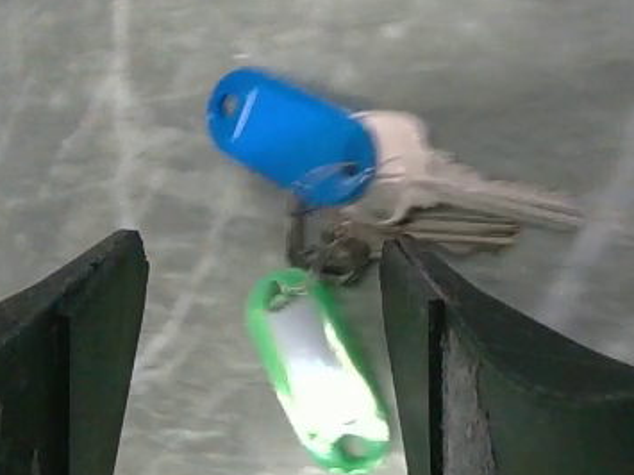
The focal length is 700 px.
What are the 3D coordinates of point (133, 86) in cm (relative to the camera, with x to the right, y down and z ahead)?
(-5.1, -4.2, 18.9)

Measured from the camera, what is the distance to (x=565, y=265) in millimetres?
140

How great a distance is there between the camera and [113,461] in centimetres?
12.8

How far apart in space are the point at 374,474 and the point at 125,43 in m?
0.13

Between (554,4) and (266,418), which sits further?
(266,418)

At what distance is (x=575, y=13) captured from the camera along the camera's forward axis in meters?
0.13

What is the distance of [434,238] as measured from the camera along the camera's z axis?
0.15 meters

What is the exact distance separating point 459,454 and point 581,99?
7.8 cm

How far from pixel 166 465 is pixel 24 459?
0.368ft

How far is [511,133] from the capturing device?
0.467 ft

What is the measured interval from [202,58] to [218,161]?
0.03m

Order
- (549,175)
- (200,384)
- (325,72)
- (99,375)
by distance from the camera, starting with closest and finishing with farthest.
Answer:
(99,375) → (549,175) → (325,72) → (200,384)

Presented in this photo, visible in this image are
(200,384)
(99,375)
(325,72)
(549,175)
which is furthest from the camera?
(200,384)

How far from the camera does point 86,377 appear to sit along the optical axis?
10.9cm

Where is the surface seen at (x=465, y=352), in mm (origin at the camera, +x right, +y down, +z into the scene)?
(17, 13, 84)

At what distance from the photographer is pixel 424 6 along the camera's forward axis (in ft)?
0.49

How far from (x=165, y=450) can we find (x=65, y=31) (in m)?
0.12

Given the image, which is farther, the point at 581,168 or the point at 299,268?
the point at 299,268

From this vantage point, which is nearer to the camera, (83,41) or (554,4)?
(554,4)

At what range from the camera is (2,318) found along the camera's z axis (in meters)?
0.10

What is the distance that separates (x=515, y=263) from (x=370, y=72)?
5.2cm

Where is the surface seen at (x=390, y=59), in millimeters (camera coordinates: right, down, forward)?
(16, -39, 153)

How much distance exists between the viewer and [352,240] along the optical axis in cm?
15.8
